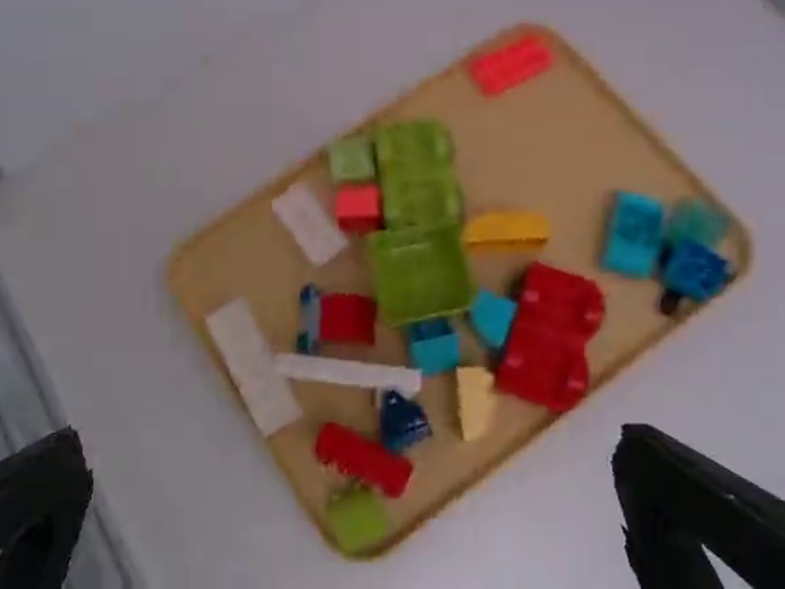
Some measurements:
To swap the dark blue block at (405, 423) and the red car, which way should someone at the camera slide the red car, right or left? left
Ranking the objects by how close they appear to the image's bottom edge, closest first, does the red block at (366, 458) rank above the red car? yes
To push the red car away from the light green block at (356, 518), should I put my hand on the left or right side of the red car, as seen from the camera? left
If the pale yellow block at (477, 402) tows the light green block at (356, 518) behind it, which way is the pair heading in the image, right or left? right
